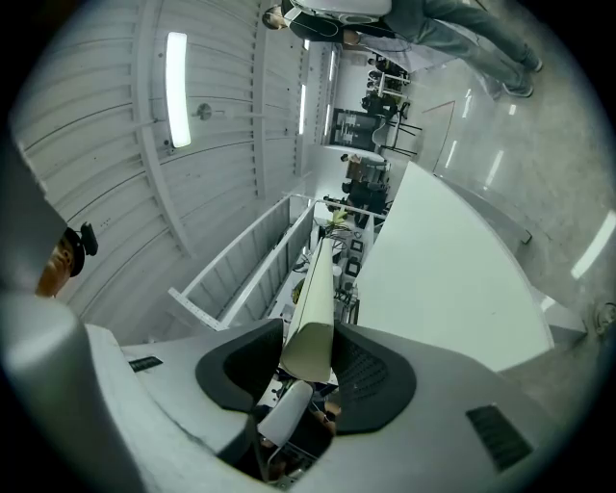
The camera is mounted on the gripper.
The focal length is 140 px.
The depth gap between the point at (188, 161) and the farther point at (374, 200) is 0.90 meters.
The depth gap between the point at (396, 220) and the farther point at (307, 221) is 1.45 meters.
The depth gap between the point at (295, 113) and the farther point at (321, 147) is 1.32 meters.
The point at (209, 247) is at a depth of 2.09 meters.
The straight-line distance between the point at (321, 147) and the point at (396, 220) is 5.07 meters.
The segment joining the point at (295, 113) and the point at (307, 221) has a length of 3.40 meters.
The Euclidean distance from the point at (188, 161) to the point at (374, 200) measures 2.75 meters.
